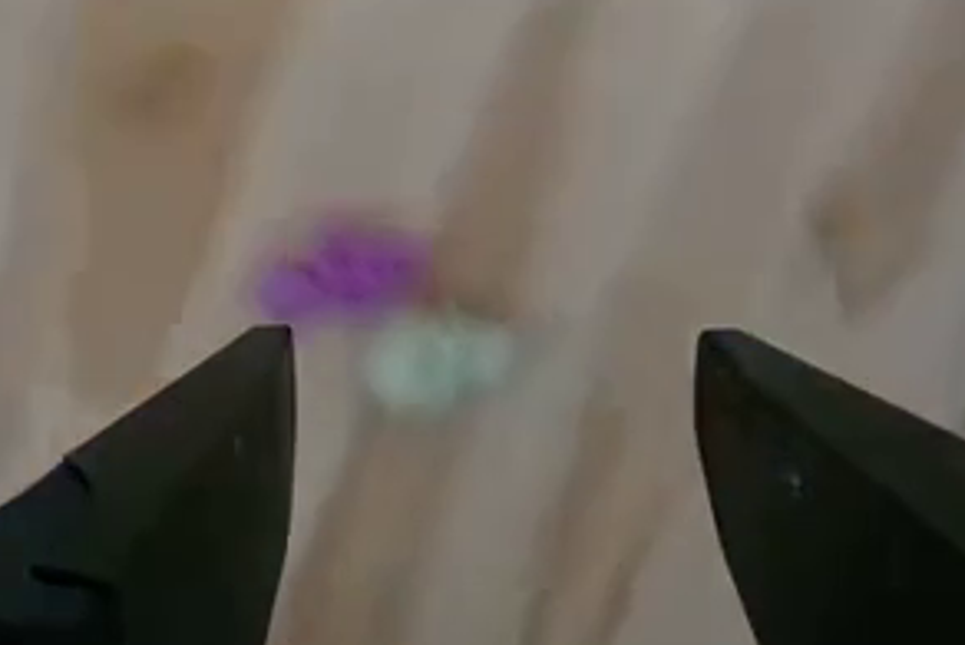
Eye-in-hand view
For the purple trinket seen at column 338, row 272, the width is 0.9 in.
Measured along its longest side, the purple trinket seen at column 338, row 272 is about 1.4 in.
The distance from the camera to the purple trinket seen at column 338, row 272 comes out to 8.9 in.
